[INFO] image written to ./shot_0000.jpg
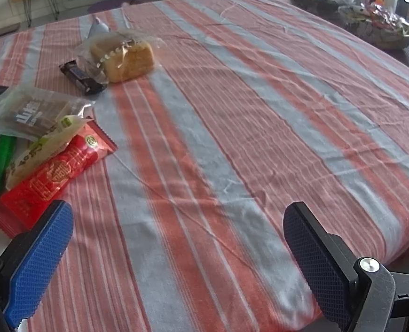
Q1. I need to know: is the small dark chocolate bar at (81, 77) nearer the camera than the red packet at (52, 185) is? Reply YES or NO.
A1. NO

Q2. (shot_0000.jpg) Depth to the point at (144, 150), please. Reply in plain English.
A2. The point at (144, 150) sits about 28.5 centimetres away.

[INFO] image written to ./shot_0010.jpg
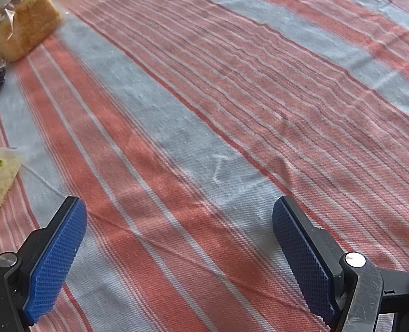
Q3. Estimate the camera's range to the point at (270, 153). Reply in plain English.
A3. Somewhere near 13.9 centimetres.

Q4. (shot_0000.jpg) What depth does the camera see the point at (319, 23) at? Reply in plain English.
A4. Its depth is about 56.2 centimetres.

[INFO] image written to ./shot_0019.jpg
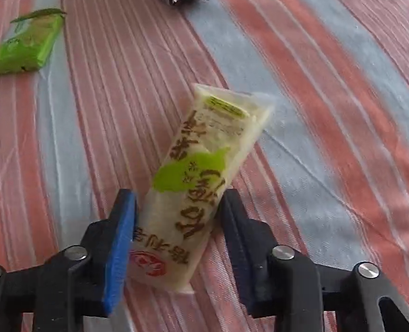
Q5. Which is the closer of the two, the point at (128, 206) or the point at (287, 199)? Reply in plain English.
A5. The point at (128, 206).

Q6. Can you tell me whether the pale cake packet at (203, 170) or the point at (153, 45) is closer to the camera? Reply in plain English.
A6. The closer one is the pale cake packet at (203, 170).

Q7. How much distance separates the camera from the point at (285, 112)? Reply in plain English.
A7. Somewhere near 14.3 centimetres.

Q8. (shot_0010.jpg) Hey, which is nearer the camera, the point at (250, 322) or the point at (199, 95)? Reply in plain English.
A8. Closer: the point at (250, 322)

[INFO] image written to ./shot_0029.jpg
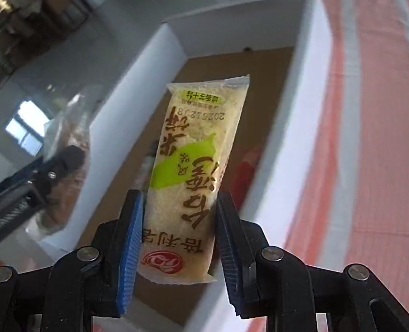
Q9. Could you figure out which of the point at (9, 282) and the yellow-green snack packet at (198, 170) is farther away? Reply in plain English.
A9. The yellow-green snack packet at (198, 170) is more distant.

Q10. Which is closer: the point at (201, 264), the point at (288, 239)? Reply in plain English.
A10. Going with the point at (201, 264).

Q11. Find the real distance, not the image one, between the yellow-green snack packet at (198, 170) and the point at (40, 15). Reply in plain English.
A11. Best guess: 429.9 centimetres.

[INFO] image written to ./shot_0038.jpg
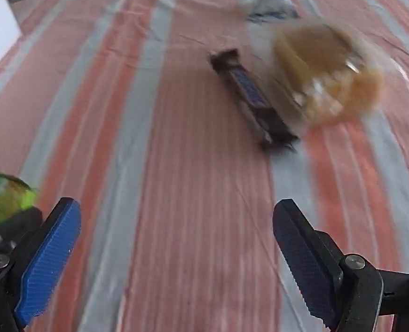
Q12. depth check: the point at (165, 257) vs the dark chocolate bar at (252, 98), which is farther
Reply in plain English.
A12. It's the dark chocolate bar at (252, 98).

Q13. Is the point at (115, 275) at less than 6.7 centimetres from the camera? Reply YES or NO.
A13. NO

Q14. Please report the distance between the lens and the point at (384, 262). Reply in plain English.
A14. It's roughly 14.6 centimetres from the lens.

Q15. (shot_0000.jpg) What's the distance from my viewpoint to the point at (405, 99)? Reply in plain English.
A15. About 35.8 centimetres.

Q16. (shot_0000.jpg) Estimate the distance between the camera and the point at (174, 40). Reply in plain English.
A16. Its depth is about 47.5 centimetres.

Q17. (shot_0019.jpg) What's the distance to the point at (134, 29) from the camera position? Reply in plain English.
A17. Somewhere near 17.0 centimetres.

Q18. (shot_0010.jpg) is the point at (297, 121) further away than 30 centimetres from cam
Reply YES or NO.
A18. NO

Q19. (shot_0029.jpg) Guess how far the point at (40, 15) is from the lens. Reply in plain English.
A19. Looks like 314.6 centimetres.

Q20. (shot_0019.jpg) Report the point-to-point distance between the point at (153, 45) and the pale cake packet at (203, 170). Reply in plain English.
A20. Looks like 9.2 centimetres.

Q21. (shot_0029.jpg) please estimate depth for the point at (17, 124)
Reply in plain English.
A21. Maybe 260.0 centimetres.

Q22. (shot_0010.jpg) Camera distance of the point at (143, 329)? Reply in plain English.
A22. The camera is 10.9 centimetres from the point at (143, 329).

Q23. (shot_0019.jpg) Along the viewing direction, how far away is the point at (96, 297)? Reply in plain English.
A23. It's about 6.8 centimetres away.

